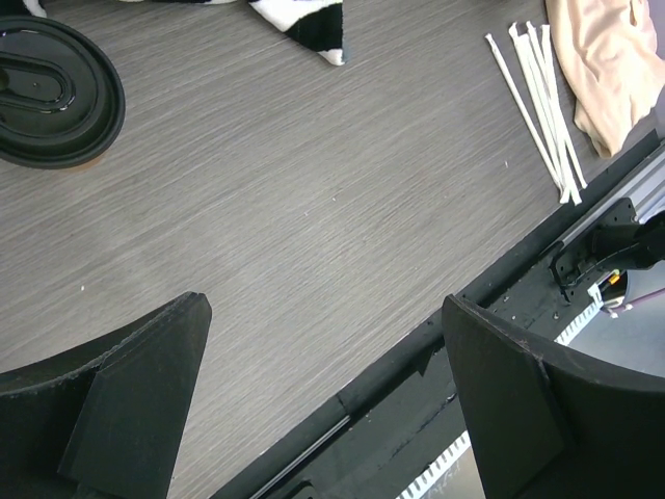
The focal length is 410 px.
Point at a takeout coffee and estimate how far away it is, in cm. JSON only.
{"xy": [51, 88], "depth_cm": 23.4}
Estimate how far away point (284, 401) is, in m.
0.396
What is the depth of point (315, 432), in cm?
42.6
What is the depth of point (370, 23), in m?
0.439
